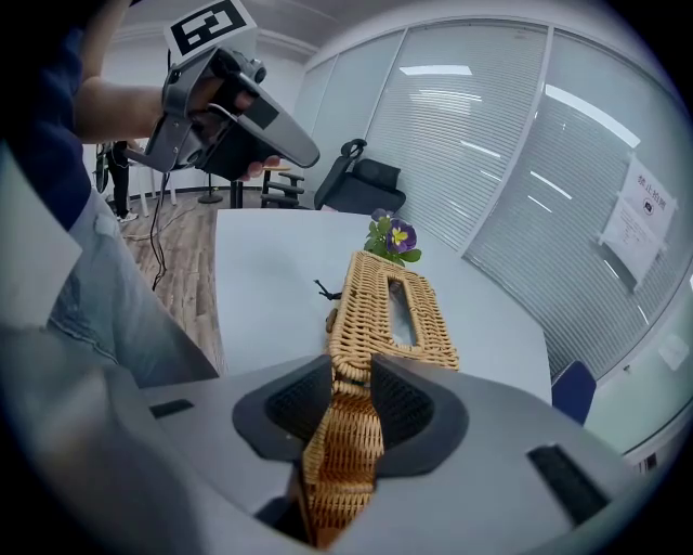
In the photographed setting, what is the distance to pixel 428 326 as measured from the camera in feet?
0.543

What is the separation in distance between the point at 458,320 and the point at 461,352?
98mm

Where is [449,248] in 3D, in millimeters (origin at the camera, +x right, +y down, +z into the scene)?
(555, -146, 829)

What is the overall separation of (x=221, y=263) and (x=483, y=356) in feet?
1.832

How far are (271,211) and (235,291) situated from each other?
0.379 meters

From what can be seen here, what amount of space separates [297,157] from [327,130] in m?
2.004

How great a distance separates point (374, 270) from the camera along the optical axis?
0.681 feet

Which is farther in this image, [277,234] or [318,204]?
[318,204]

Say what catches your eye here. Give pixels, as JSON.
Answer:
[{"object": "lid", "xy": [396, 308]}]

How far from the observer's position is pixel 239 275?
25.8 centimetres

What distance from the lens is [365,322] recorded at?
13.8 cm

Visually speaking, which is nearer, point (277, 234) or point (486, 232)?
point (277, 234)

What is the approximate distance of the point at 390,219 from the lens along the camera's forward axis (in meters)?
0.282

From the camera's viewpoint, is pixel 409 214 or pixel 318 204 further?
pixel 318 204

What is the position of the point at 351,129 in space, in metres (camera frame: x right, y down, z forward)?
(0.008, -1.327, 1.207)

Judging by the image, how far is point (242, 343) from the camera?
0.574 feet

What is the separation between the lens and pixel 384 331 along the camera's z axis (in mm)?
139

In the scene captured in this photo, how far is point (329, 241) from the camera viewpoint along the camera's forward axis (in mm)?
457
